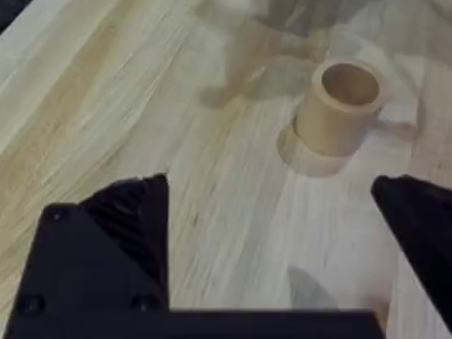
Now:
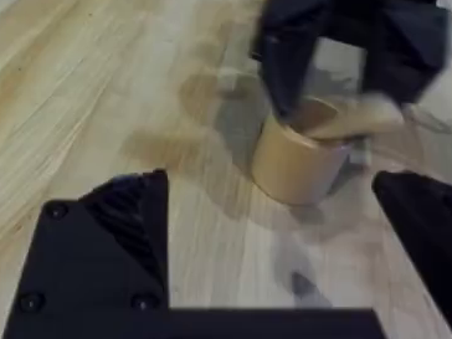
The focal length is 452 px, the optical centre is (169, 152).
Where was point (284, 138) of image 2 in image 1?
[320, 101]
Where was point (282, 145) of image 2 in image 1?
[319, 107]
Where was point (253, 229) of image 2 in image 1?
[292, 175]
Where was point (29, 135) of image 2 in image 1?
[118, 87]
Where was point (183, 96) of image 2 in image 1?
[249, 52]
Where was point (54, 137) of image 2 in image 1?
[137, 89]
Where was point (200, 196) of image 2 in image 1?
[252, 145]
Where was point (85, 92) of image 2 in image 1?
[164, 48]
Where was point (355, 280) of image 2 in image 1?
[373, 223]
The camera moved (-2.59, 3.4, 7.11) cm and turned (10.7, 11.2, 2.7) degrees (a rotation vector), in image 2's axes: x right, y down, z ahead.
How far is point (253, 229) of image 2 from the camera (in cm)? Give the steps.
In image 1: (292, 175)
Lens distortion: small
With the camera's turn undone = (292, 175) rotated by (-10.7, -11.2, -2.7) degrees = (205, 256)
Parallax in x = 205 - 253 = -48 px
Pixels from centre = 205 - 169 = 36 px
Depth = (focal length · move right - pixels from centre · move ahead) / parallax = (452 · (-2.59) - 36 · 7.11) / (-48) = (-1170.68 - 255.96) / (-48) = -1426.64 / (-48) = 29.7 cm
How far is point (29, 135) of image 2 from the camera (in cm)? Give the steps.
In image 1: (118, 87)
Lens distortion: small
With the camera's turn undone = (118, 87) rotated by (-10.7, -11.2, -2.7) degrees = (25, 176)
Parallax in y = 176 - 135 = 41 px
Pixels from centre = 176 - 152 = 24 px
Depth = (focal length · move down - pixels from centre · move ahead) / parallax = (452 · 3.4 - 24 · 7.11) / 41 = (1536.8 - 170.64) / 41 = 1366.16 / 41 = 33.3 cm
